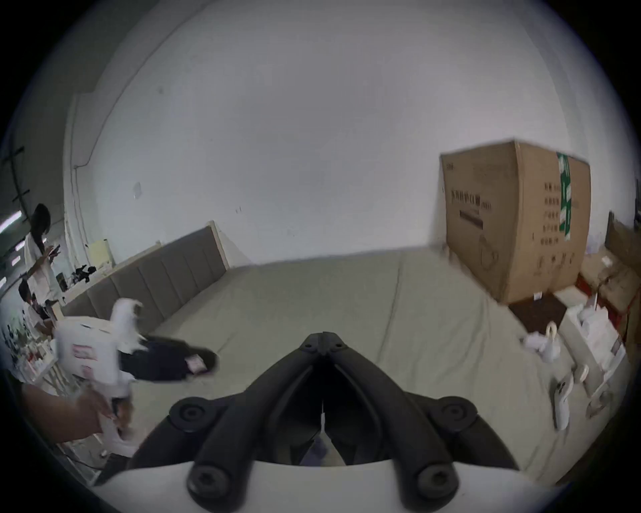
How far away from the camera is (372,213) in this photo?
1.001 metres

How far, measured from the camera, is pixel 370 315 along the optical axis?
0.571 m

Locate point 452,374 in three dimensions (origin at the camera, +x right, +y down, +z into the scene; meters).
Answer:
(0.296, 0.264, 0.301)

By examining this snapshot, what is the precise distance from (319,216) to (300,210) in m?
0.119

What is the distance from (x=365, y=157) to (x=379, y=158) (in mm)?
74

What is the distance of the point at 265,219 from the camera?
3.797ft

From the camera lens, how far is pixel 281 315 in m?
0.671

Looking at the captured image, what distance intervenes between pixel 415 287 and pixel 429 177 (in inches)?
24.40

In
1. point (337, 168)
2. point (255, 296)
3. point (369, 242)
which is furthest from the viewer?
point (369, 242)

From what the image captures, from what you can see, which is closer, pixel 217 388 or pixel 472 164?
pixel 217 388

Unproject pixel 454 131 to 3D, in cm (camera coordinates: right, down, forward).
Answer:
(72.0, -67.3, 70.0)

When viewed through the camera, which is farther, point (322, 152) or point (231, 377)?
point (322, 152)

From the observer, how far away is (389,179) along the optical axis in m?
0.909

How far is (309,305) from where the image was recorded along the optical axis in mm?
693

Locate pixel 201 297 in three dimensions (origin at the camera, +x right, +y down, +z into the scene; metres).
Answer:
(-0.696, 0.239, 0.954)

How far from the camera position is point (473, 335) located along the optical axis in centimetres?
37.0

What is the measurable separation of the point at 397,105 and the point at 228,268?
5.105 feet

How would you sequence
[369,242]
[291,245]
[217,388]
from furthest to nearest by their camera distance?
1. [291,245]
2. [369,242]
3. [217,388]

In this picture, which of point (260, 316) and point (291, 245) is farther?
point (291, 245)

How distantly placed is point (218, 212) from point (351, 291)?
3.564ft

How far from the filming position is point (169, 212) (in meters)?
1.339

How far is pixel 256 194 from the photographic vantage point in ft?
3.625

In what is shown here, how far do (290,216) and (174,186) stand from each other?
1112 millimetres
